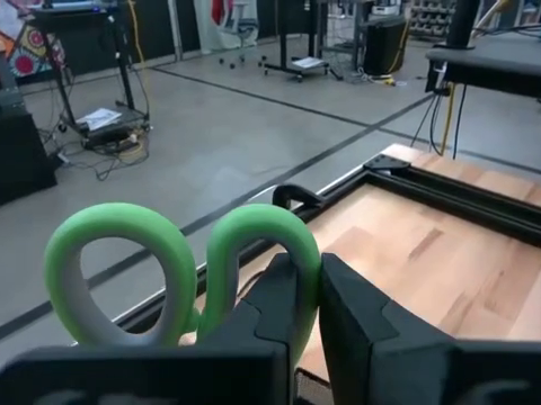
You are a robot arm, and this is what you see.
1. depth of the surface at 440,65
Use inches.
Roughly 32.5 in.
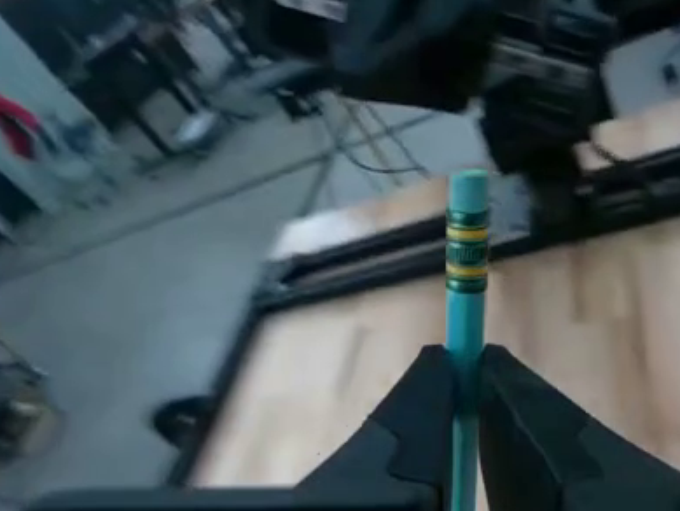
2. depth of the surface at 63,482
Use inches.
Roughly 87.9 in.
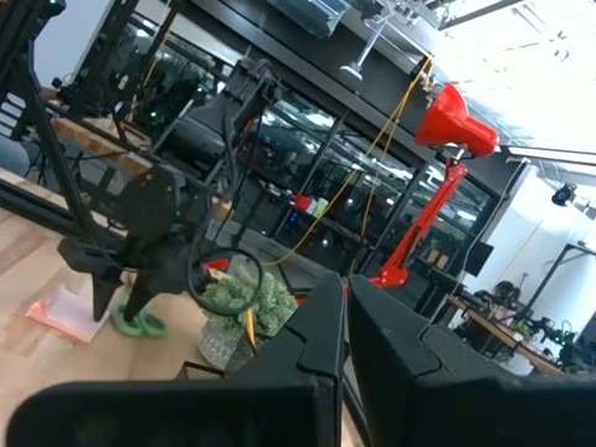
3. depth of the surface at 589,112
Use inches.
Roughly 141.6 in.
